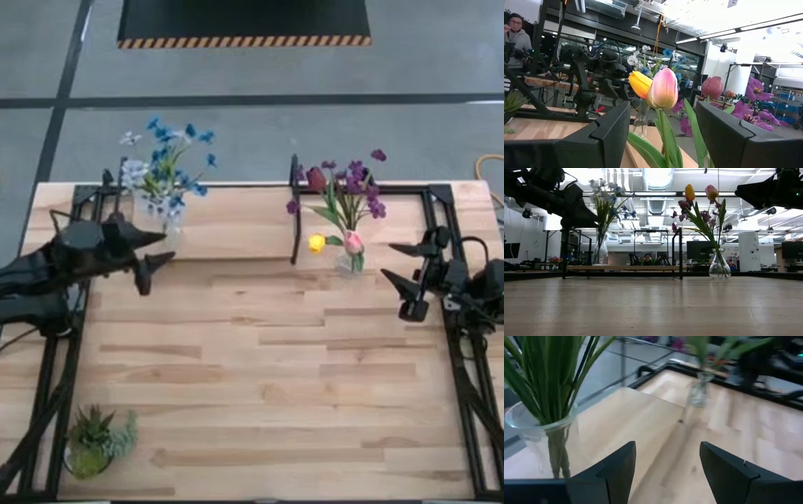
Q1. Quick one: depth of the surface at (740, 448)? Measure in centimeters. A rough figure will do. Say it as you would aloud.
A1. Thirty-nine centimetres

Q2. Is the surface at (540, 430) or the surface at (662, 496) the nearer one?
A2. The surface at (540, 430)

Q3. quick q: the surface at (679, 412) farther from cam than the surface at (735, 389)?
A3. No

Q4. Out of the surface at (749, 454) and the surface at (536, 395), which is closer in?
A4. The surface at (536, 395)

